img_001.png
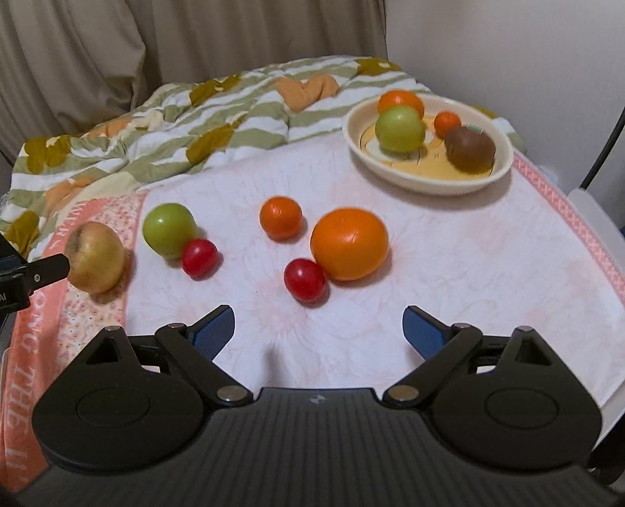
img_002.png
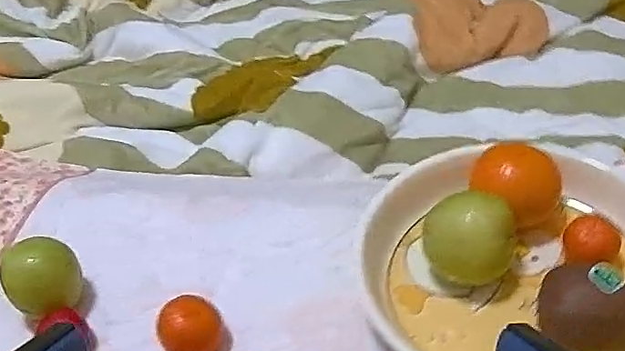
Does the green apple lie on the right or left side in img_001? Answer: left
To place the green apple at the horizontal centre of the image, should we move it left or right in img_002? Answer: left
